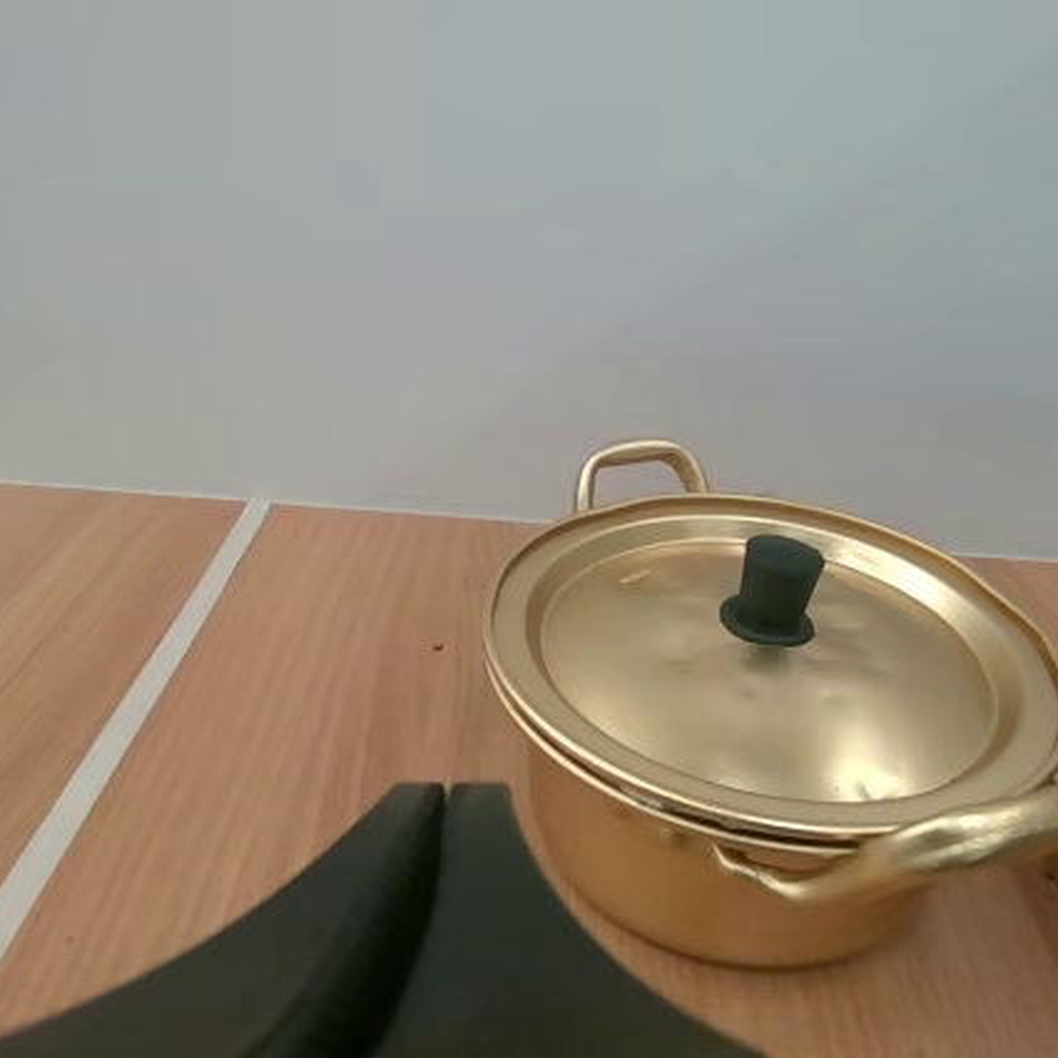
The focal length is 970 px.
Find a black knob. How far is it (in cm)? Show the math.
Position in the image: (770, 591)
Opposite edges: (763, 642), (781, 537)
Size in the image = √((781 - 763)² + (642 - 537)²) = 107 px
True size ≈ 3.1 cm
Depth = focal length × true size / size in the image = 970 × 3.1 / 107 = 28.1 cm
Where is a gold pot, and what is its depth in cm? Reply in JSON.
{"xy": [790, 748], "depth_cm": 24.6}
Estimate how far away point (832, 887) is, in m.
0.22
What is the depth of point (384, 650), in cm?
39.4
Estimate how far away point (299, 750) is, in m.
0.34
